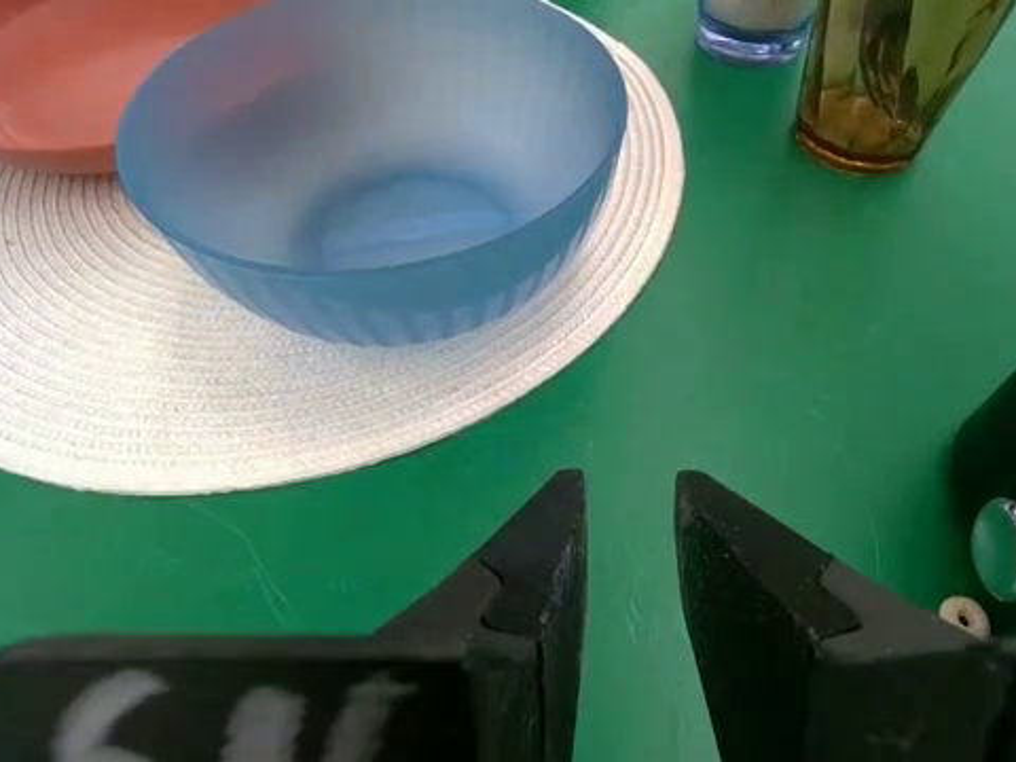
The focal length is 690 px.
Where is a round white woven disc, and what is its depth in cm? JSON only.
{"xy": [77, 363], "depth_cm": 25.5}
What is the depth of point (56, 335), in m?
0.26
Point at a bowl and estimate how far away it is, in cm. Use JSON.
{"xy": [369, 140], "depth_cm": 31.2}
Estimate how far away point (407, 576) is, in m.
0.21
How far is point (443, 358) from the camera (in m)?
0.26
